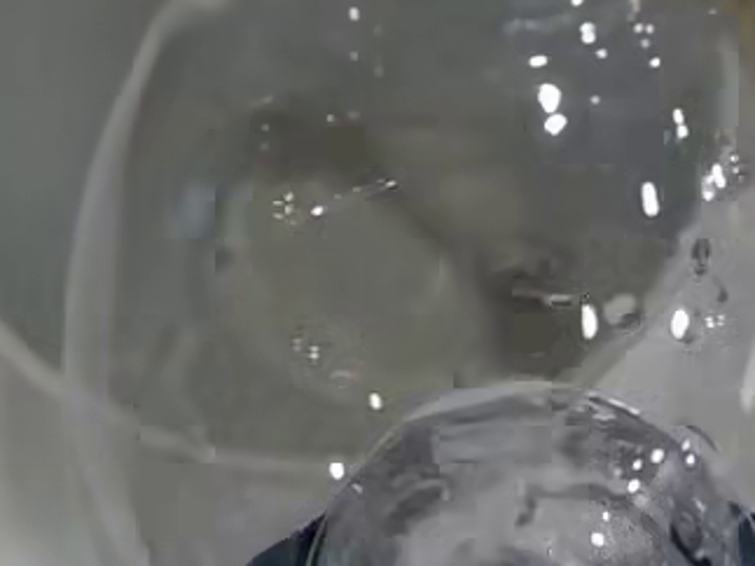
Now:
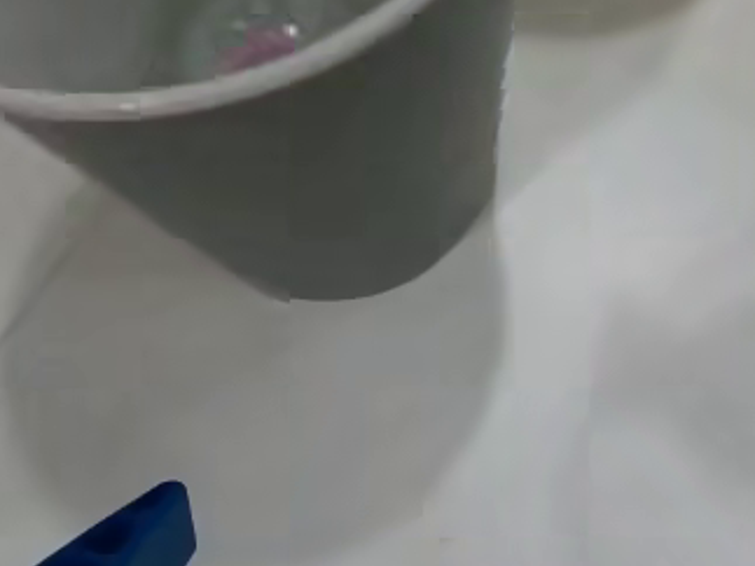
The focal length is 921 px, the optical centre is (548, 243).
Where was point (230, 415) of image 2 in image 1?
[222, 497]
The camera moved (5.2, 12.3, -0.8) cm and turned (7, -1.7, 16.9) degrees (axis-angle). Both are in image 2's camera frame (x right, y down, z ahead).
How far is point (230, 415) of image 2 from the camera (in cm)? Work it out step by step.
Same point in image 1: (222, 497)
Lens distortion: small
Corrected for the turn = (222, 497) rotated by (-7, 1.7, -16.9) degrees = (345, 703)
Shift in y = 703 - 415 = 288 px
Pixels from centre = 703 - 243 = 460 px
Depth = (focal length × move down - pixels from centre × move ahead) / shift = (921 × 12.3 - 460 × (-0.8)) / 288 = (11328.3 - (-368)) / 288 = 11696.3 / 288 = 40.6 cm
